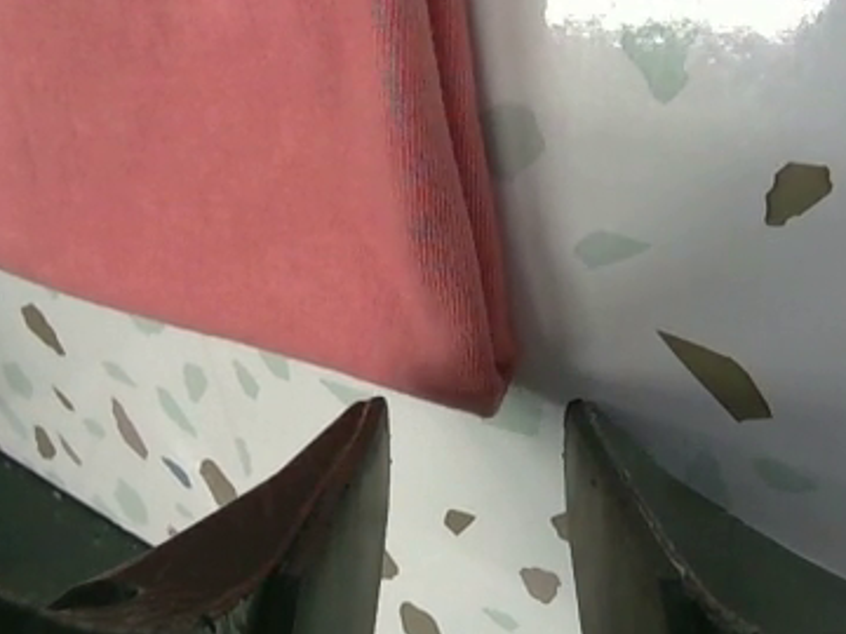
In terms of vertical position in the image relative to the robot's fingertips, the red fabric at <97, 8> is further up.
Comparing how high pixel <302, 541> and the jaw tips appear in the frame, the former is lower.
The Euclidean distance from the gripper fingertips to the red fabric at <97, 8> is 0.09 metres.
